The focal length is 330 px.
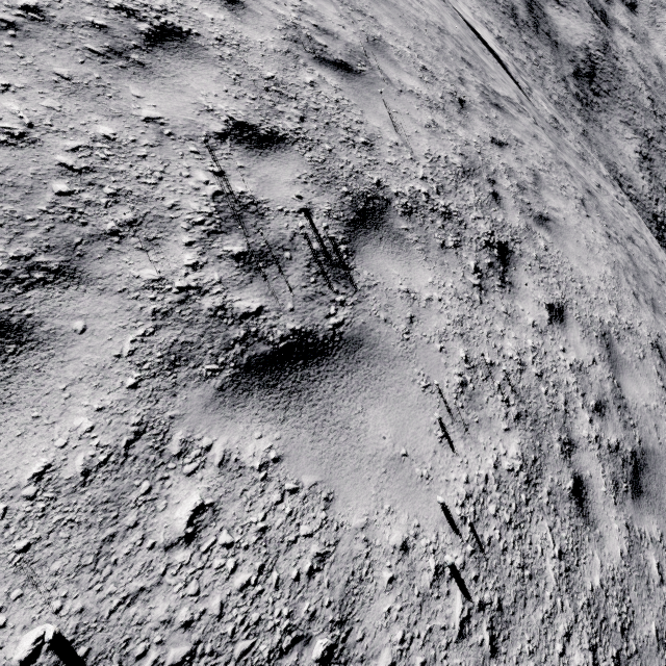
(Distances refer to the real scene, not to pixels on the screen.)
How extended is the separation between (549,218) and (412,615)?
21.8 feet

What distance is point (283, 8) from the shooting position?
4.06m

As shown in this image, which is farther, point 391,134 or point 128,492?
point 391,134

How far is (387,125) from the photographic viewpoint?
13.6ft

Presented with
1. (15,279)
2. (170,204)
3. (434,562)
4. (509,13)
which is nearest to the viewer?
(15,279)

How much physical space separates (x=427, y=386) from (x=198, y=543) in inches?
69.8

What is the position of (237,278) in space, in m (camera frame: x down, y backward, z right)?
(-0.35, -2.11, -0.60)

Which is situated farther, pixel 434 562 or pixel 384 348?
pixel 384 348

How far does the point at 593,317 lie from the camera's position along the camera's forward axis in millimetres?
4918

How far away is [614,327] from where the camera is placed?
519cm

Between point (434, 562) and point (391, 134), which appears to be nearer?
point (434, 562)

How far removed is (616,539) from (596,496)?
0.34 meters

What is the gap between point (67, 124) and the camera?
6.37ft

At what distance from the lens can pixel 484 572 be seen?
6.79 feet

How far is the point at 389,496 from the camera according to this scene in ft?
6.47

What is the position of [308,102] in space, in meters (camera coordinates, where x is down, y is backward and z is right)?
(-2.34, -3.38, -0.25)

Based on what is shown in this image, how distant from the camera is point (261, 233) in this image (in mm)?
2189

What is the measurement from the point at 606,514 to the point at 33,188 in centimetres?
478

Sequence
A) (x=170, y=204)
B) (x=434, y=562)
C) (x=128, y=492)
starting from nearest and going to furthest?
(x=128, y=492)
(x=434, y=562)
(x=170, y=204)

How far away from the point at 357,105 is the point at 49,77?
3.02 meters

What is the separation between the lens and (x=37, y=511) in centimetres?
123

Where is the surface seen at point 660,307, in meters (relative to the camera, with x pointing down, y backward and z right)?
(-0.60, -7.82, 7.69)

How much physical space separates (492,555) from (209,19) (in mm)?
4961
